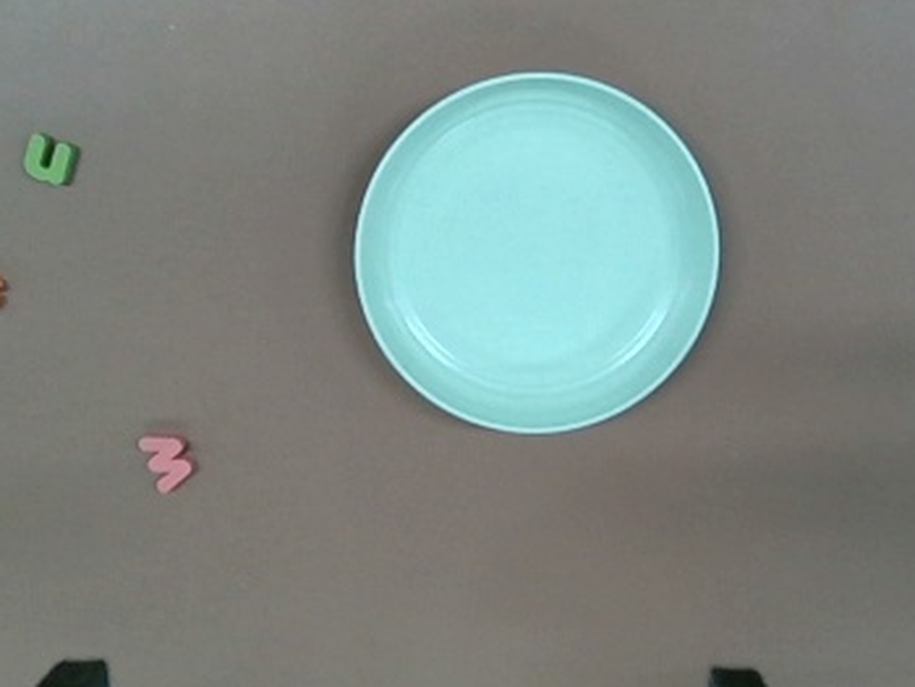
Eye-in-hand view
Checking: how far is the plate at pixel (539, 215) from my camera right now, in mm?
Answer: approx. 567 millimetres
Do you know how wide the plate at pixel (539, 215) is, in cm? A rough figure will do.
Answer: approx. 20 centimetres
